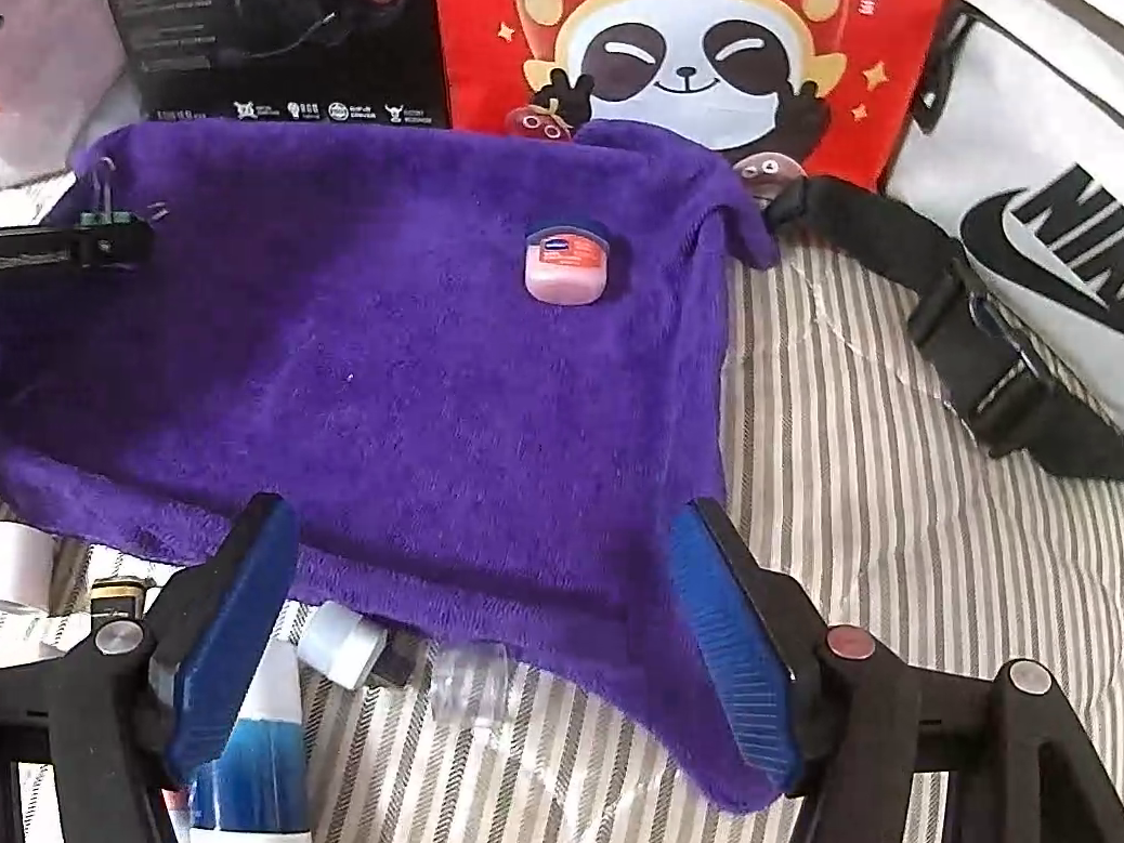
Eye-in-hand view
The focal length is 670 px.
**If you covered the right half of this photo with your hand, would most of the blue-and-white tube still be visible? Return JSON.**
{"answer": "yes"}

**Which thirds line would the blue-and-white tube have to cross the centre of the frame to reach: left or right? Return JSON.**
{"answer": "right"}

